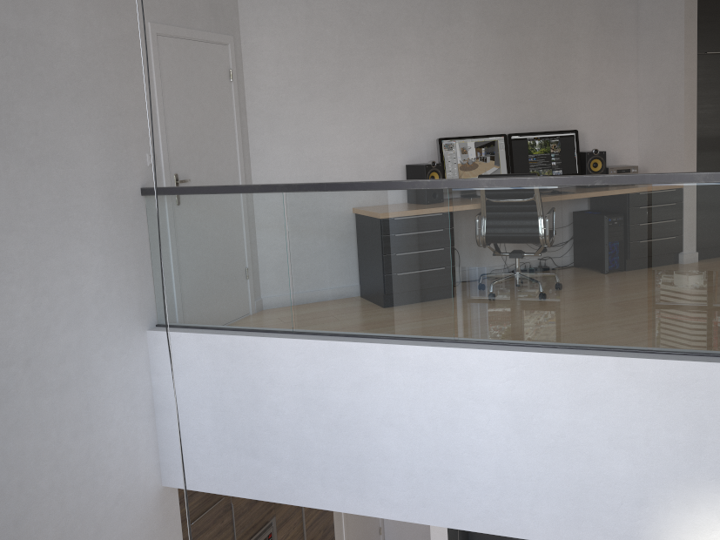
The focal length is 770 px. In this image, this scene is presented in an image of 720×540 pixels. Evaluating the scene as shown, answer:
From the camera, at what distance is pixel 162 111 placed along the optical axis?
16.6 feet

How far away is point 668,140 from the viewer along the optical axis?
704 centimetres

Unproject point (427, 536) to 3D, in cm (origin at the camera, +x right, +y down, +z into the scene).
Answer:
(75, 294, 858)

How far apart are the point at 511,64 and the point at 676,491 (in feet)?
13.7

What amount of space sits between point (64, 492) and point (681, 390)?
10.9 ft

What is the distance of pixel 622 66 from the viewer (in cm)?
722

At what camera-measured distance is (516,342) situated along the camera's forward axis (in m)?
4.12

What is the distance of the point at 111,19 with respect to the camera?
4614mm

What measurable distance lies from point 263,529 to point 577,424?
3.32 m

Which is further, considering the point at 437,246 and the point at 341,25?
the point at 341,25

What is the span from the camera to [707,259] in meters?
3.66

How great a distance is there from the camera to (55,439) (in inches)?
170

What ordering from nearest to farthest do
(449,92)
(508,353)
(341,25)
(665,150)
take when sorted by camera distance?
(508,353)
(341,25)
(449,92)
(665,150)

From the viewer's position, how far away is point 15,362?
404 centimetres

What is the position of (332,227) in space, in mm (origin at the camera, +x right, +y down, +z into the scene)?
(-159, -243, 4429)

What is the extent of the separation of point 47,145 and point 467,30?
379 cm

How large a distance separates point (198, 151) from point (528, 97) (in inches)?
123

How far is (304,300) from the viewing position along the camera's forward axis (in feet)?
15.1

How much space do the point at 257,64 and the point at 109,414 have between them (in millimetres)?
2845

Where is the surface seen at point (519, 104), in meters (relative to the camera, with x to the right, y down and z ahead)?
(1.44, -1.49, 6.86)

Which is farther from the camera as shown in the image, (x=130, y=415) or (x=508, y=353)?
(x=130, y=415)

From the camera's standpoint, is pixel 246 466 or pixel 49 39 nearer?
pixel 49 39

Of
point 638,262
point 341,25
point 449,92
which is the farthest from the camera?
point 449,92
